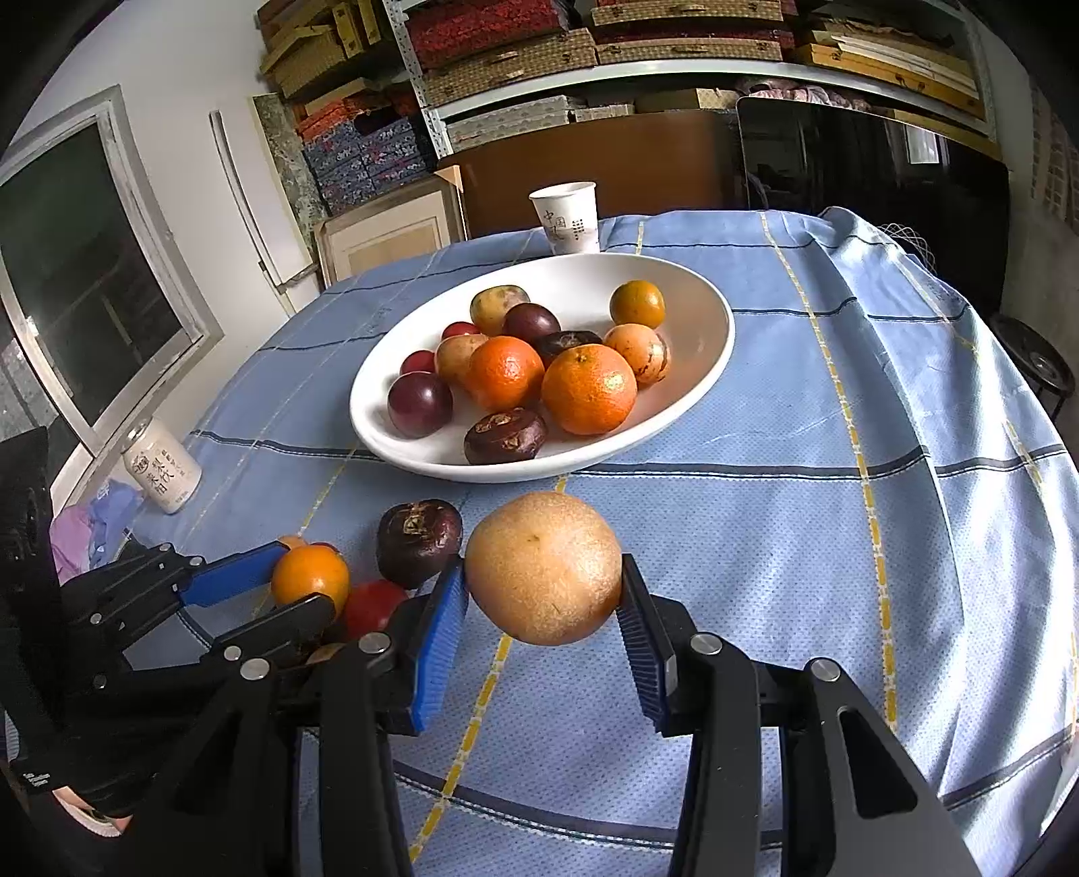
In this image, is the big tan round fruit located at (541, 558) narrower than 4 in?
Yes.
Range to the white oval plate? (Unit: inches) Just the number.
13.3
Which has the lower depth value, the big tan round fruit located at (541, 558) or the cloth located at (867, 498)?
big tan round fruit
